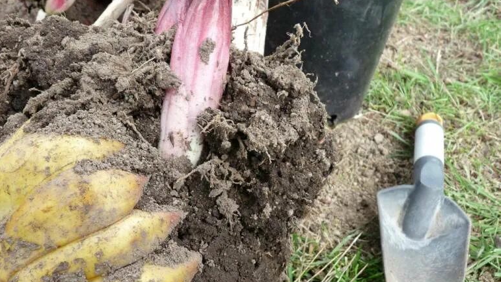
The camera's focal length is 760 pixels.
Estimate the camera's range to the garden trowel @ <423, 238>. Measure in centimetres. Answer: The camera is 86cm from the garden trowel @ <423, 238>.
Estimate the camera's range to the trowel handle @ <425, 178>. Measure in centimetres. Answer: The camera is 85cm from the trowel handle @ <425, 178>.
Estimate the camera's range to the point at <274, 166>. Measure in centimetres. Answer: The camera is 65cm from the point at <274, 166>.
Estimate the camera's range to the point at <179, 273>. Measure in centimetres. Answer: The camera is 60cm from the point at <179, 273>.
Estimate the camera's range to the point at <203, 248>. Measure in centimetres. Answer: The camera is 64cm from the point at <203, 248>.
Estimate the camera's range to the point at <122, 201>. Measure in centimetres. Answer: The camera is 59cm from the point at <122, 201>.
